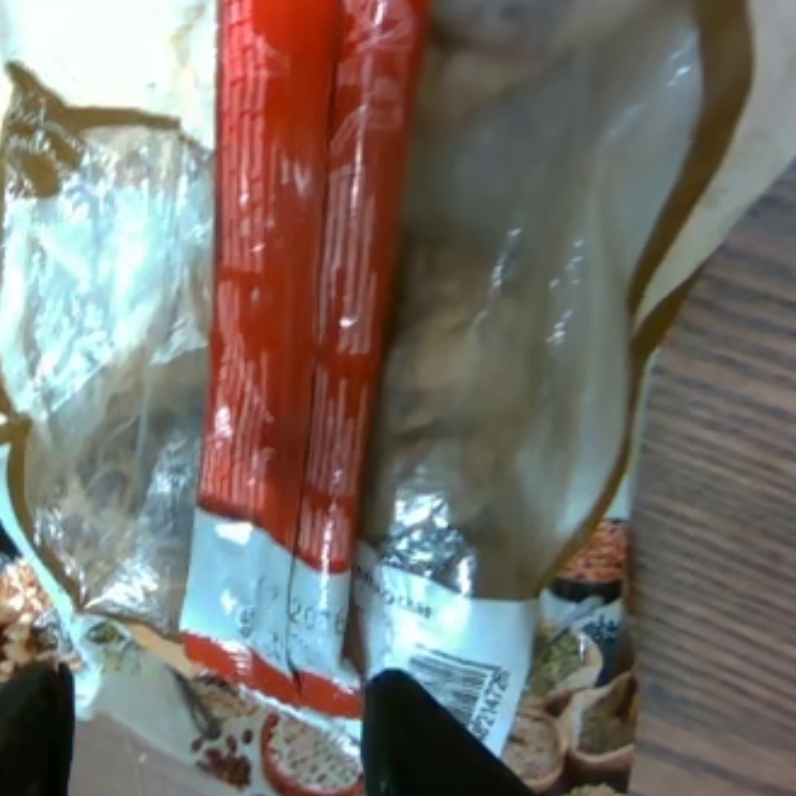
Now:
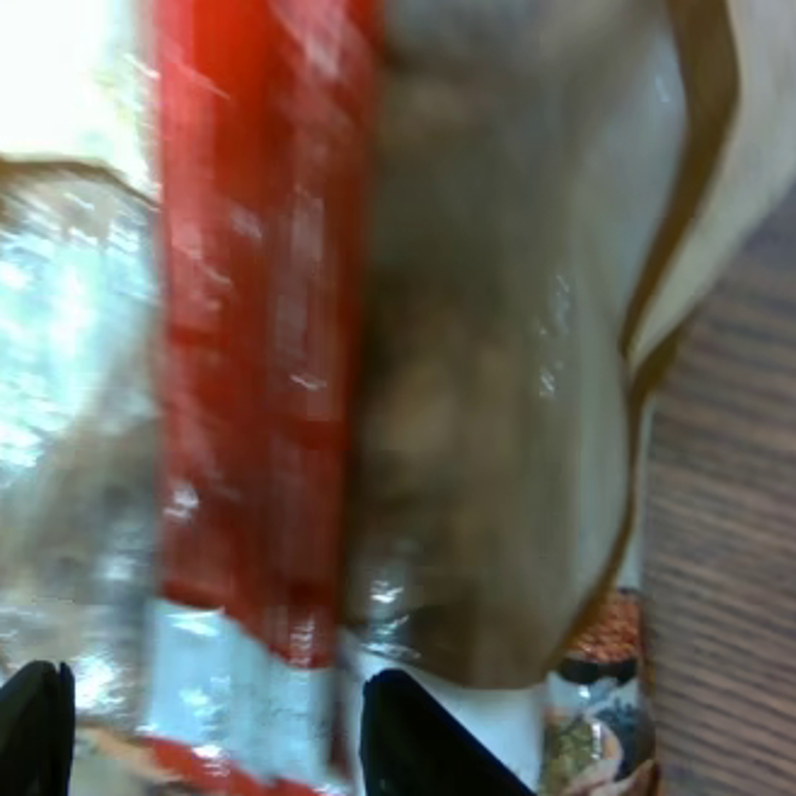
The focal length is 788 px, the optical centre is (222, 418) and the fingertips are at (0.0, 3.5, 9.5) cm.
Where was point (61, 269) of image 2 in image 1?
[117, 209]
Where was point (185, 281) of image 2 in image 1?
[232, 225]
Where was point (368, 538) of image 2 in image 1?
[390, 464]
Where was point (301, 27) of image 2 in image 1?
[356, 0]
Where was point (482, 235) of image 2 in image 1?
[508, 196]
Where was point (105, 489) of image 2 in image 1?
[154, 412]
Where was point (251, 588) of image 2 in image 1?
[284, 504]
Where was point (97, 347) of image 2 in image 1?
[150, 282]
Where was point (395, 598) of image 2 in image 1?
[410, 518]
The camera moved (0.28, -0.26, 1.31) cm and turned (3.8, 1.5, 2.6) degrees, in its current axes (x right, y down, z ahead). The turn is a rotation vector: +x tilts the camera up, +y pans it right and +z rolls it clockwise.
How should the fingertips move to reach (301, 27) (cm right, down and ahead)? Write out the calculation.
In image 1: (356, 0)
Lens distortion: small
Without the rotation = (356, 0) rotated by (-3.8, -1.5, -2.6) degrees = (314, 61)
Shift in y = 61 - 27 = 34 px
Pixels from centre = 61 - 418 = -357 px
Depth = (focal length * move down - pixels from centre * move ahead) / shift = (788 * (-0.26) - (-357) * 1.31) / 34 = (-204.88 - (-467.67)) / 34 = 262.79 / 34 = 7.7 cm
Right of the camera = (x - centre x) * depth / focal length = (301 - 222) * 7.7 / 788 = 0.8 cm
Down from the camera = (y - centre y) * depth / focal length = (27 - 418) * 7.7 / 788 = -3.8 cm
From the fingertips = (right, down, depth) - fingertips = (0.8, -3.8, 7.7) - (0.0, 3.5, 9.5) = (0.8, -7.3, -1.8) cm
Is that point where the fingertips would close? no
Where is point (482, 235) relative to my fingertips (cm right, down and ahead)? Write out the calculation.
In image 1: (508, 196)
Lens distortion: small, but the point shifts too little to triangulate reliably
Estimated depth: about 9.7 cm
Right of the camera = (x - centre x) * depth / focal length = (482 - 222) * 9.7 / 788 = 3.2 cm
Down from the camera = (y - centre y) * depth / focal length = (235 - 418) * 9.7 / 788 = -2.3 cm
From the fingertips = (right, down, depth) - fingertips = (3.2, -2.3, 9.7) - (0.0, 3.5, 9.5) = (3.2, -5.8, 0.2) cm
Is that point where the fingertips would close? no
